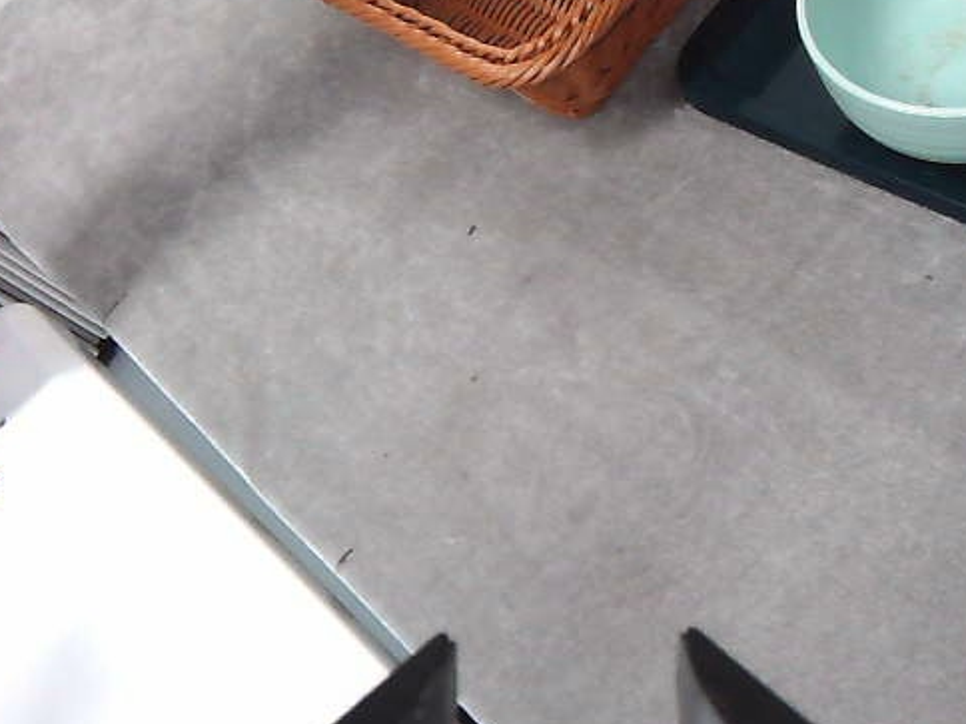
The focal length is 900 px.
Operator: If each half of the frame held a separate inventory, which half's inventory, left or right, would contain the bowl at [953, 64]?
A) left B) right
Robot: B)
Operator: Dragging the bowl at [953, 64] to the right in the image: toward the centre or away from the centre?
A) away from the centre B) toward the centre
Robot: A)
